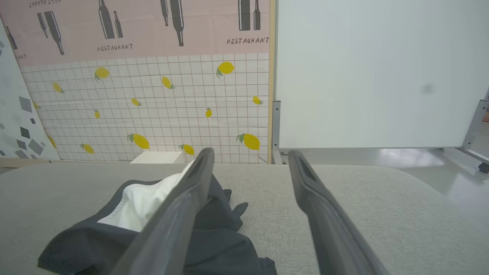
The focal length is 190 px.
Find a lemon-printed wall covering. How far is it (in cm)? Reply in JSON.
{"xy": [123, 107], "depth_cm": 89.5}
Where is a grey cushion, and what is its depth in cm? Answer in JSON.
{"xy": [425, 241], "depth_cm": 24.5}
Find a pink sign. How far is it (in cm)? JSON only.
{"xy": [65, 31], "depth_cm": 77.5}
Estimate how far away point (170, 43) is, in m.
0.77
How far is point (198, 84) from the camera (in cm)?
82.1
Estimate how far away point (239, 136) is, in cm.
89.7
